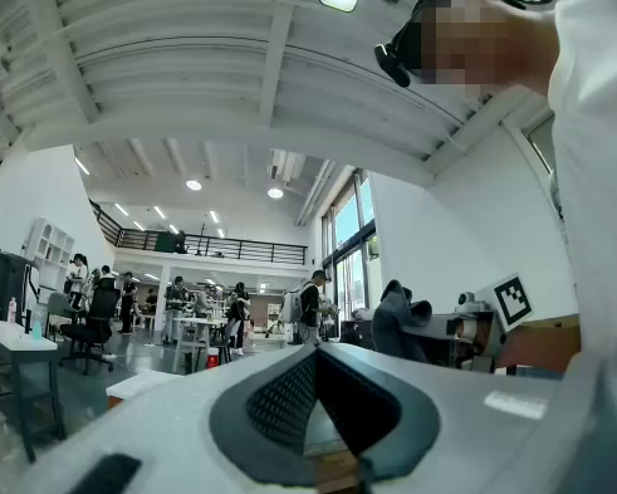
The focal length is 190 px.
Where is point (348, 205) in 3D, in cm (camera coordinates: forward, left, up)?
(535.6, -116.2, 120.9)

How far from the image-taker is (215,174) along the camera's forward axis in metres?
7.032

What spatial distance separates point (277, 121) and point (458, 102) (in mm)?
1747

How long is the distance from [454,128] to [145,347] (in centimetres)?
600.6

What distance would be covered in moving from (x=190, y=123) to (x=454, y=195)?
2736 millimetres

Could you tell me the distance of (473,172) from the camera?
1.498 metres

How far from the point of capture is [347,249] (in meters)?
4.896

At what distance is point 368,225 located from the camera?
4.000 meters

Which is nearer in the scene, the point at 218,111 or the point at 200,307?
the point at 218,111

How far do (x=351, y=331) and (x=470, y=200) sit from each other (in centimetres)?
189.5

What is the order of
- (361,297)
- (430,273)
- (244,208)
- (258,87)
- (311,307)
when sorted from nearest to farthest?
(258,87), (430,273), (311,307), (361,297), (244,208)

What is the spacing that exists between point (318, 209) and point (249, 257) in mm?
3253

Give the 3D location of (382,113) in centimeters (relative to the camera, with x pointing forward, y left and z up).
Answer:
(153.1, -70.0, 127.7)

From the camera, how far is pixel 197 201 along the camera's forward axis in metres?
7.382

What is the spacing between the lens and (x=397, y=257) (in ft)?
8.738

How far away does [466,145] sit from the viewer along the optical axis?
1483 millimetres

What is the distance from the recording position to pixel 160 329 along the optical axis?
207.94 inches

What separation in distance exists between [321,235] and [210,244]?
14.604 ft

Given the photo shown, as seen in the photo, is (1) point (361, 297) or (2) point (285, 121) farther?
(1) point (361, 297)

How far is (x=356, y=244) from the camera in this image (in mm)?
4501

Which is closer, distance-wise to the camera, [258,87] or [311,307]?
[258,87]

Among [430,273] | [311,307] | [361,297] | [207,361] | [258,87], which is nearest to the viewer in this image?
[207,361]

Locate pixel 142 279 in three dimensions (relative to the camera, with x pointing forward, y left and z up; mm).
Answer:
(6626, 7224, -1365)
